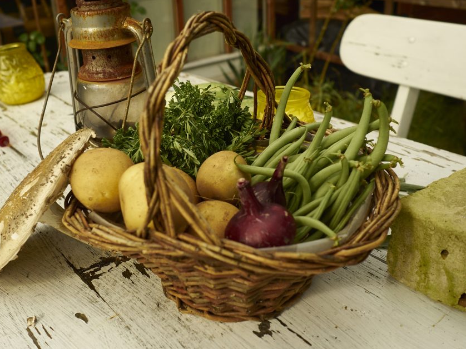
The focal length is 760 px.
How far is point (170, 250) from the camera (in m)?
0.739
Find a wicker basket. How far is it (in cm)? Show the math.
Position in the image: (210, 256)
Edge pixels: (149, 89), (285, 306)
Apparent size = sqrt((285 - 149)^2 + (306 - 89)^2) = 256 px
Actual size: about 25.7 cm
Depth = focal length * actual size / apparent size = 760 * 25.7 / 256 = 76.3 cm
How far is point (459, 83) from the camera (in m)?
1.246
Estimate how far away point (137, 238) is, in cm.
76.0
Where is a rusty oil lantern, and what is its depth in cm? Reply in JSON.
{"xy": [107, 56], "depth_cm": 107.5}
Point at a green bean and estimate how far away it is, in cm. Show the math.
Position in the image: (283, 103)
Edge pixels: (269, 143), (301, 64)
Apparent size = sqrt((301 - 269)^2 + (143 - 64)^2) = 85 px
Actual size: about 10.4 cm
Depth = focal length * actual size / apparent size = 760 * 10.4 / 85 = 93.0 cm
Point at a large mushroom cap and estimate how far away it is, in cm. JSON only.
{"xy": [28, 206], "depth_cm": 84.8}
